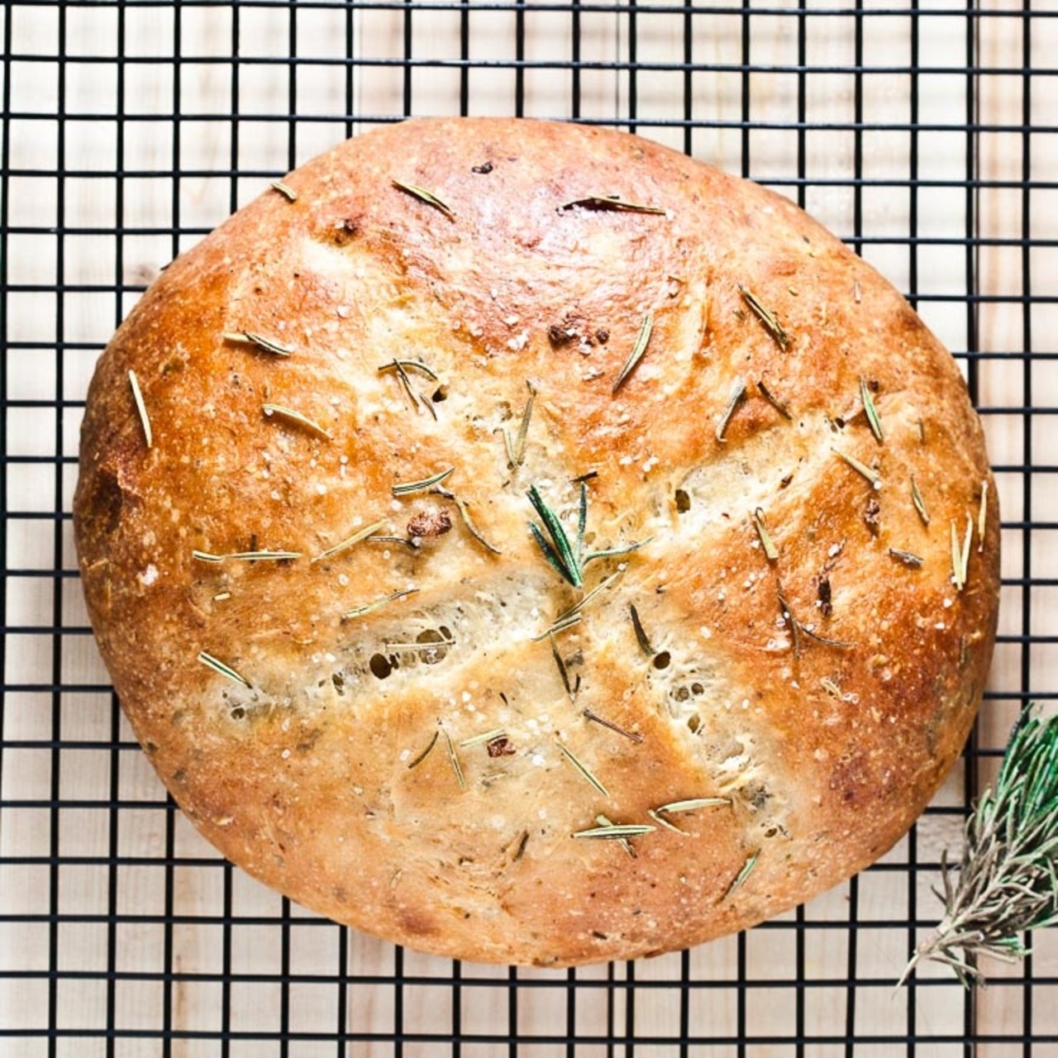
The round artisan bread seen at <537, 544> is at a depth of 43.5 cm.
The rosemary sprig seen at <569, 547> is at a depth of 42.8 cm.
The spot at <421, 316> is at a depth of 44.0 cm.
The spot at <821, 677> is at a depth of 44.4 cm.
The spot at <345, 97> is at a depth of 53.1 cm.
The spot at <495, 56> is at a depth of 53.6 cm.
